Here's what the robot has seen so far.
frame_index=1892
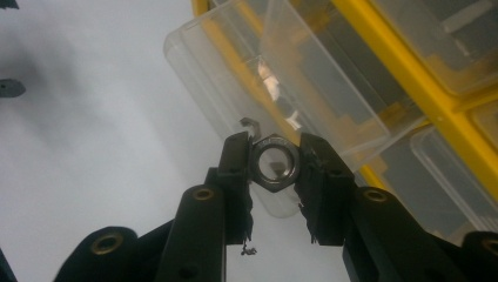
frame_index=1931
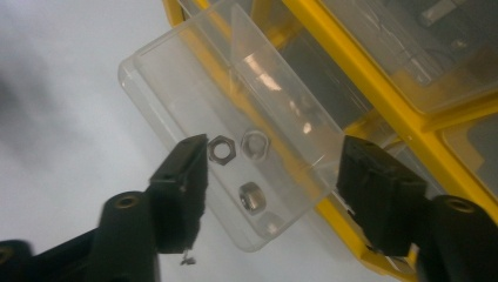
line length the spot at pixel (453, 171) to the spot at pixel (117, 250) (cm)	14.1
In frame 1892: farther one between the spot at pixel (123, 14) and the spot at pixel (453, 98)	spot at pixel (123, 14)
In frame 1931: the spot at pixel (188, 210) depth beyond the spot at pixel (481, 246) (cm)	2.2
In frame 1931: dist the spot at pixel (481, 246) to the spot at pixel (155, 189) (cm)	7.6
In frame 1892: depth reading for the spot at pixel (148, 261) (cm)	6.2
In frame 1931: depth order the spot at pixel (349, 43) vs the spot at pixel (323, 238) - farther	spot at pixel (323, 238)
